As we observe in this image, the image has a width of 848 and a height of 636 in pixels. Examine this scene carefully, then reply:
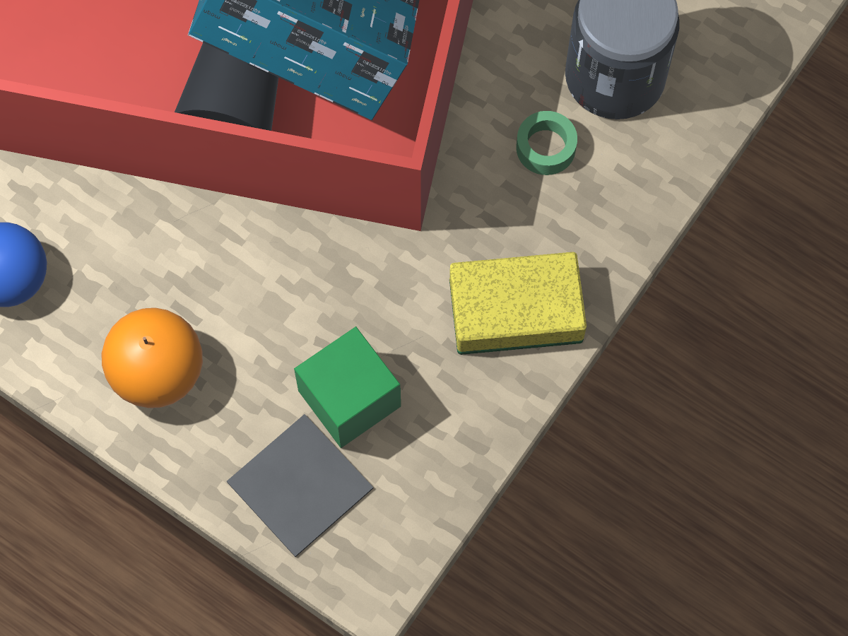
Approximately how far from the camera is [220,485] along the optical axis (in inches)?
60.36

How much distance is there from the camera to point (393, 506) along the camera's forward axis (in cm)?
152.8

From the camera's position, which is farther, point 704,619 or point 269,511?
point 704,619

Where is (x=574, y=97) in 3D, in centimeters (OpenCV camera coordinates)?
(12.4, -18.2, 163.8)

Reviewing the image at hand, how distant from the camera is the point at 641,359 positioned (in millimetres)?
2441

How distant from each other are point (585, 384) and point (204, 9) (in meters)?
1.06

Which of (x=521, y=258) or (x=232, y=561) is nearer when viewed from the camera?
(x=521, y=258)

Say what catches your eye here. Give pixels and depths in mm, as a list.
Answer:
- block (348, 386): 1500 mm
- tile (299, 485): 1530 mm

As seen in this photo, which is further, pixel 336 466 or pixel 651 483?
pixel 651 483

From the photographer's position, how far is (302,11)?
4.862 feet

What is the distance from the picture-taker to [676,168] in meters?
1.62

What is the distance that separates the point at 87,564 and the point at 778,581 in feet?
2.68

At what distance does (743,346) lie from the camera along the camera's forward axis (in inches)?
96.33

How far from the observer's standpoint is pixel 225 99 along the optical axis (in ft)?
5.10

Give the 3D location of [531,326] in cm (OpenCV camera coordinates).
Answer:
(8.4, 0.6, 154.0)

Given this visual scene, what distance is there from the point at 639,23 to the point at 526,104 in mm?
142

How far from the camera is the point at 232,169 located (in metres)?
1.57

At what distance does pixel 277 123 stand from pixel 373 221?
11.8cm
